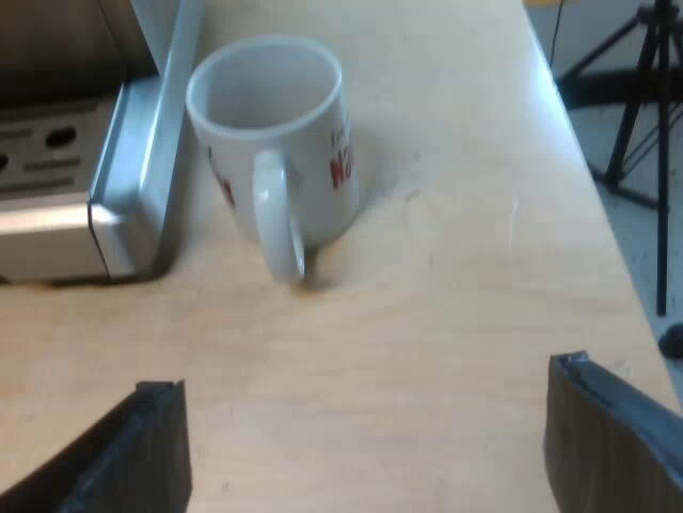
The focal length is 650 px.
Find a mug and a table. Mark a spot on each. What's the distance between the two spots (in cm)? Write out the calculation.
Mug: pixel (283, 150), depth: about 32.1 cm
Table: pixel (459, 310), depth: about 35.0 cm
Gap in the image plane: about 12.2 cm
Depth gap = 35.0 - 32.1 = 2.9 cm
Total distance = sqrt(gap in the image plane^2 + depth gap^2) = sqrt(12.2^2 + 2.9^2) = 12.5 cm
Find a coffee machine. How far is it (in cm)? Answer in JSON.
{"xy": [64, 161], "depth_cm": 37.2}
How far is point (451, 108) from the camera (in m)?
0.453
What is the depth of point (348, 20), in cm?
53.4
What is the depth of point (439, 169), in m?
0.418
